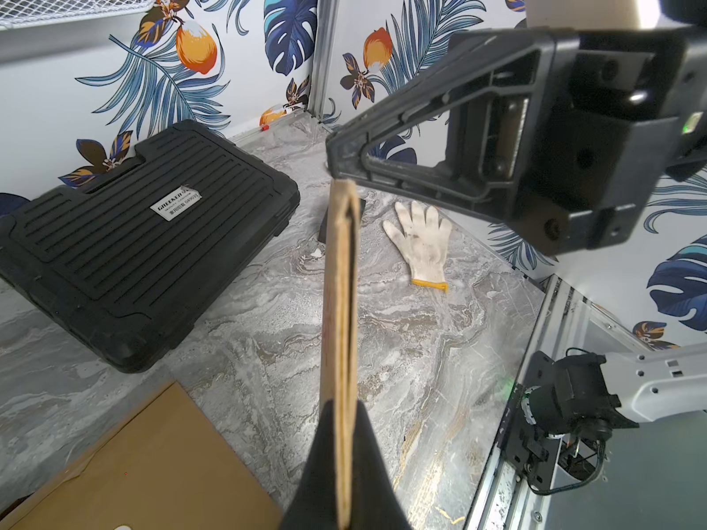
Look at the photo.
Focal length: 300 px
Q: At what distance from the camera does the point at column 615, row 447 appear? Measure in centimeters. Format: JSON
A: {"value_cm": 49.7}
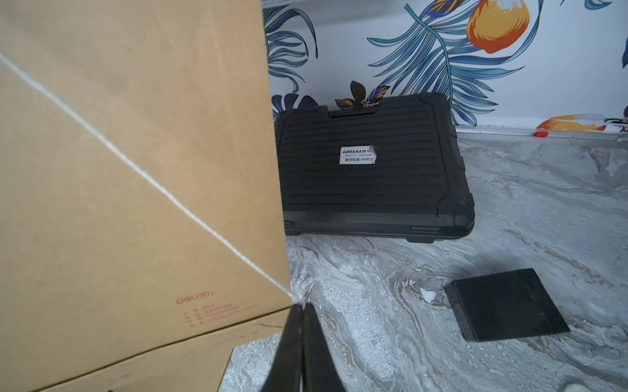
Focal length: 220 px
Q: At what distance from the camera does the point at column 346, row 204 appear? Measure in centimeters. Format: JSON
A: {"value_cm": 38.1}
